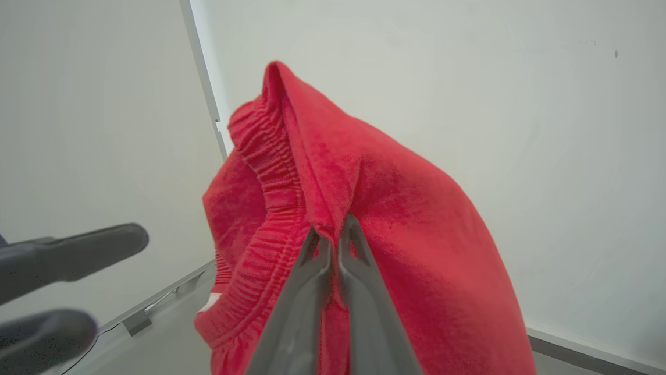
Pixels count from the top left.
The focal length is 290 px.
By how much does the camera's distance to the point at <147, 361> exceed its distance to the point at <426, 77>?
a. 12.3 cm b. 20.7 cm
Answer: b
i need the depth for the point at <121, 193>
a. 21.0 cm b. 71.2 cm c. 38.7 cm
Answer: b
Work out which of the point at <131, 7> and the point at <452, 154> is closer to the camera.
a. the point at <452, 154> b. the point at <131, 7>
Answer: a
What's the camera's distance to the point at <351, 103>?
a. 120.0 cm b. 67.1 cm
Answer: b
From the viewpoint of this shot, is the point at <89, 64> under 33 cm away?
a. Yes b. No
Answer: b
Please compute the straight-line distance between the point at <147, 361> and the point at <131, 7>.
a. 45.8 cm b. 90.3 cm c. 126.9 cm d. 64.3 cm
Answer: b
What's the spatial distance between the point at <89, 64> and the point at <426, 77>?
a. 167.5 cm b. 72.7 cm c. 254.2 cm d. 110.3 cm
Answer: b
